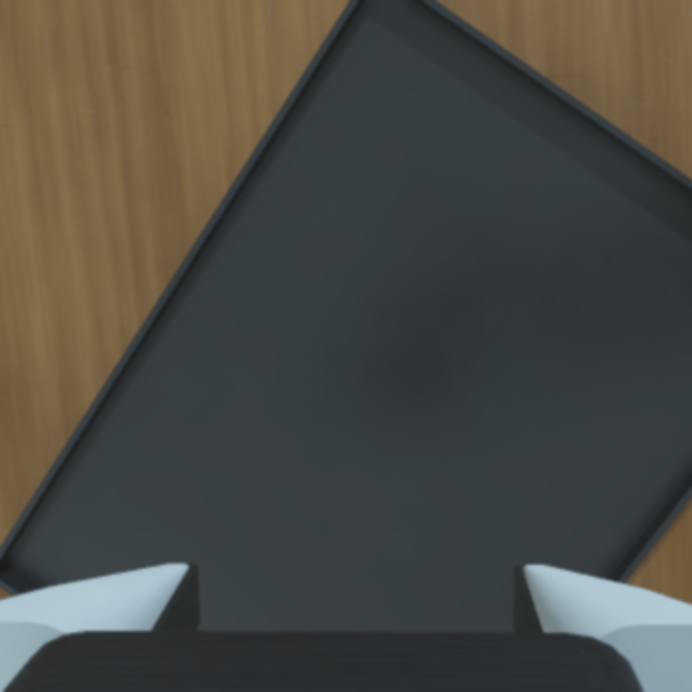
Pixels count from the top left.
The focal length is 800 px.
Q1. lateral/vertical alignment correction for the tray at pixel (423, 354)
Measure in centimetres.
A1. 1.6 cm right and 2.5 cm up, then it's aligned.

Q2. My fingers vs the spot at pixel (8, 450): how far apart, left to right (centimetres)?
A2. Best guess: 13.4 cm left.

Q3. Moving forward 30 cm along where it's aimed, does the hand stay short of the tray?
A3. No

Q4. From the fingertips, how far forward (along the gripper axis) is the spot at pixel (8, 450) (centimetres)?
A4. Estimated 12.9 cm.

